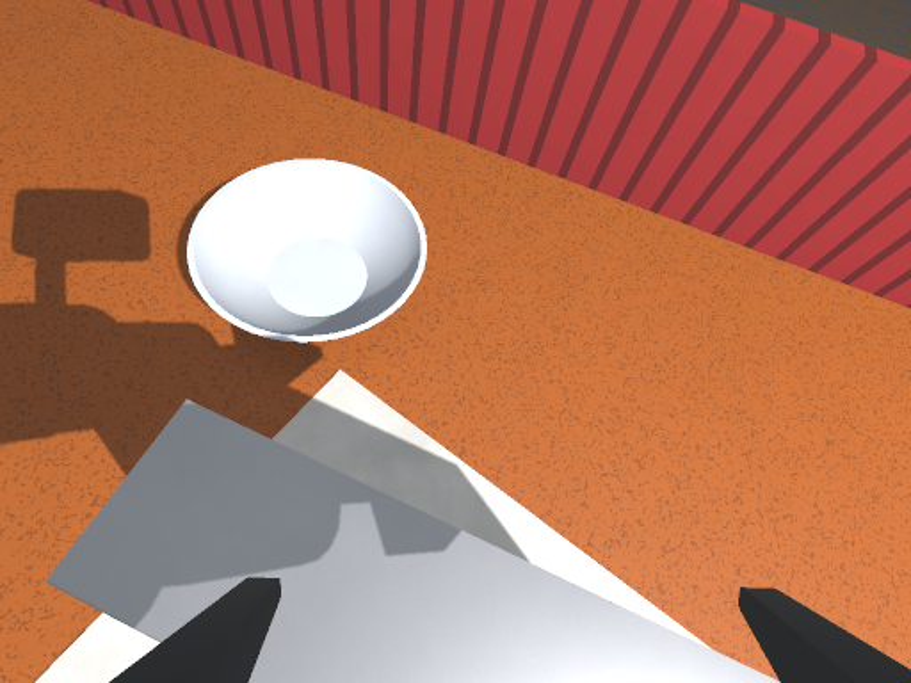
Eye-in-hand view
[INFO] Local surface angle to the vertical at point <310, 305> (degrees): 90
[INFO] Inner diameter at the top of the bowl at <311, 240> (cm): 14.3
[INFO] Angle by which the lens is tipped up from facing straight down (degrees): 30
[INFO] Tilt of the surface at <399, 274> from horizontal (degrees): 48
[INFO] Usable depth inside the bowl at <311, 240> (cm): 3.9
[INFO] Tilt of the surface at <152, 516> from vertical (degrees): 90
